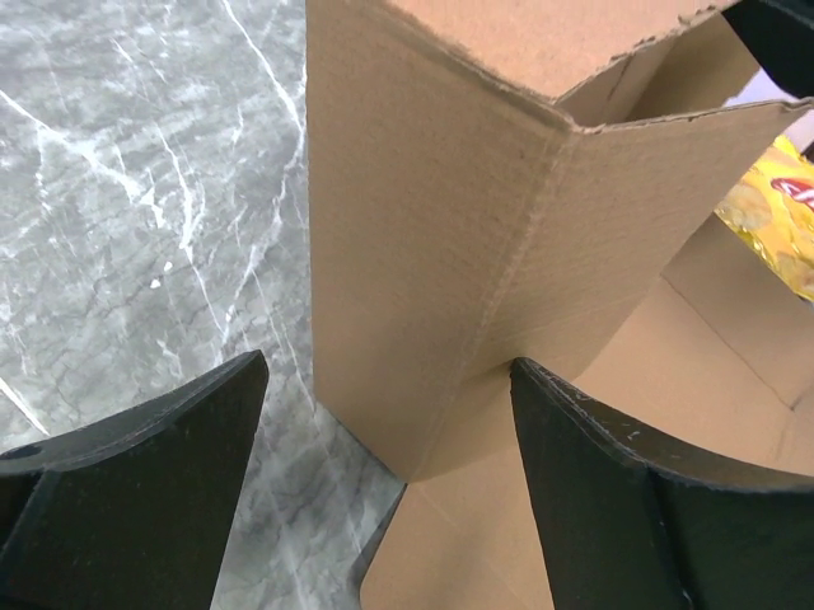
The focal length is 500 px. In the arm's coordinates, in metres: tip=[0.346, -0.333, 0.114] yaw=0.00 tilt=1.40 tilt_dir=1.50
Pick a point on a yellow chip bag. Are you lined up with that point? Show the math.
Yellow chip bag: pixel (775, 216)
Where the gripper would land if lowered vertically: (385, 367)
Gap right in the picture ≈ 0.344 m
Gap up in the picture ≈ 0.205 m
Picture right, in the arm's axes = (cos(yaw), sin(yaw)) = (cos(0.00), sin(0.00)) = (1.000, 0.000)
Picture up, in the arm's axes = (-sin(yaw), cos(yaw)) = (0.000, 1.000)
Move = gap right × picture right + gap up × picture up = 0.344 × (1.000, 0.000) + 0.205 × (0.000, 1.000) = (0.344, 0.205) m
New position = tip + move = (0.346, -0.333) + (0.344, 0.205) = (0.690, -0.128) m
Length of the move = √(0.344² + 0.205²) = 0.400 m
Lined up (within 0.02 m)? 0.400 ≥ 0.02, so no
